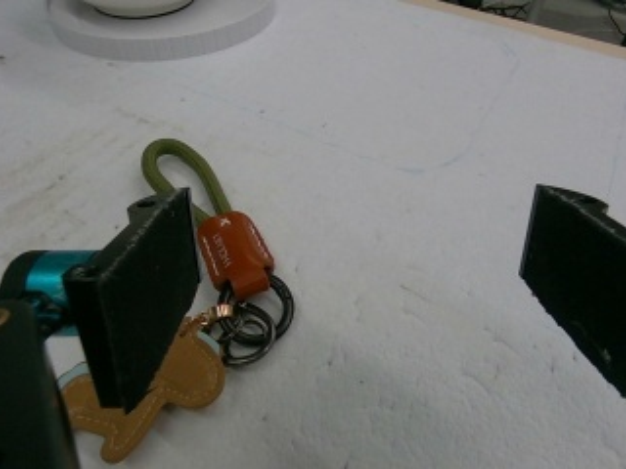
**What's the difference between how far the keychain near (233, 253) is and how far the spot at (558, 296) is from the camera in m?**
0.071m

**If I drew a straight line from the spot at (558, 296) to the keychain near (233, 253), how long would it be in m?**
0.109m

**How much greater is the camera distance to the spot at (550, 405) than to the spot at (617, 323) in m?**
0.060m

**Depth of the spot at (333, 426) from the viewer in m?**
0.129m

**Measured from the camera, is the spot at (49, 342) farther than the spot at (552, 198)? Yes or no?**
yes

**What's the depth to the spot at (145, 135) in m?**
0.227m

